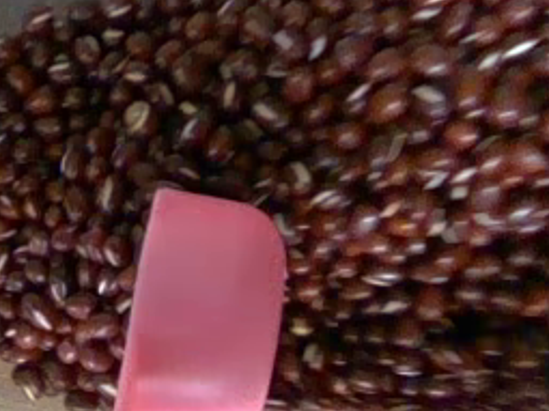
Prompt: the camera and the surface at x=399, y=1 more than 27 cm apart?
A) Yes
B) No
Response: B

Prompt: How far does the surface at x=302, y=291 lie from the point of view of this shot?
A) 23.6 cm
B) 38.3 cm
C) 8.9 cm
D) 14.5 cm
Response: D

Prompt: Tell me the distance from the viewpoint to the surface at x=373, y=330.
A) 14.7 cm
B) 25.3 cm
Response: A

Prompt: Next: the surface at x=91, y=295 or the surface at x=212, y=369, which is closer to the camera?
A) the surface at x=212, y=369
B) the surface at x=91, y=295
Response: A

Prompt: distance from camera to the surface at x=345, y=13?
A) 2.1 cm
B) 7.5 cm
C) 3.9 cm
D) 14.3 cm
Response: D

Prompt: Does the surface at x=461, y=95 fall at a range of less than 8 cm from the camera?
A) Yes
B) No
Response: B

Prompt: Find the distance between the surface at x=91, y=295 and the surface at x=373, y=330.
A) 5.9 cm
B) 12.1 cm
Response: A

